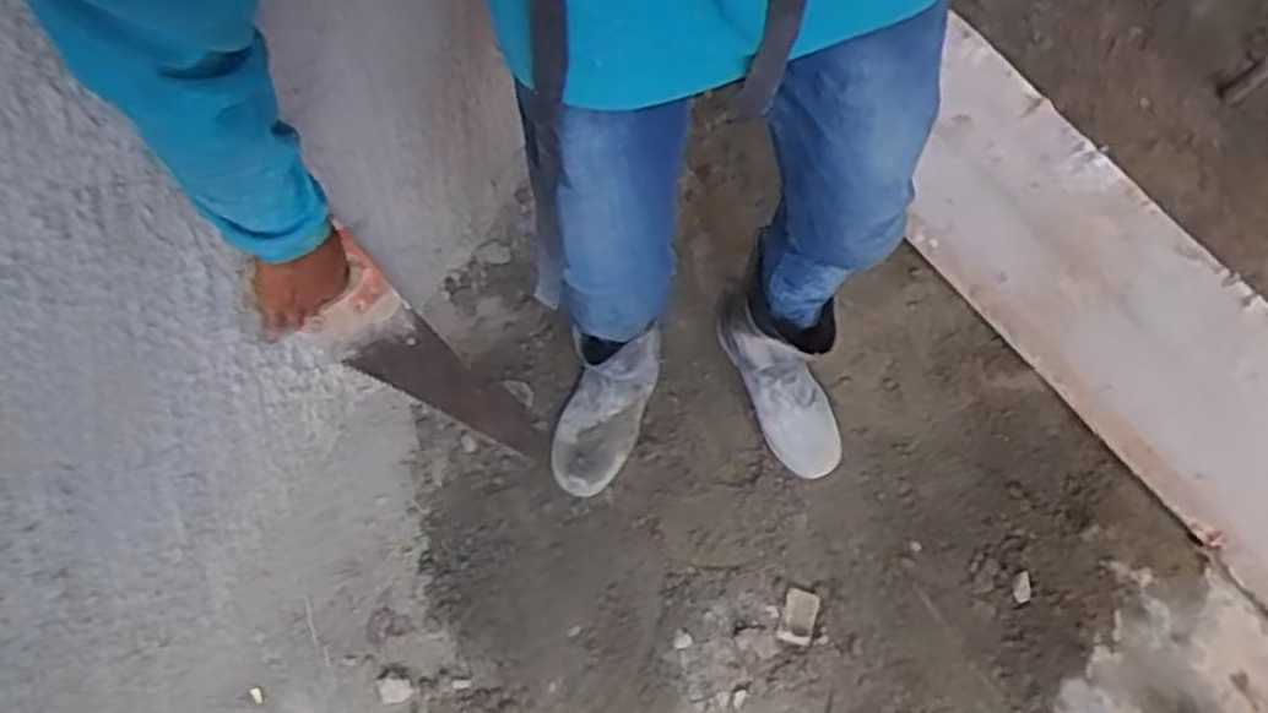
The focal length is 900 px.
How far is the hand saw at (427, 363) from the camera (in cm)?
104.5
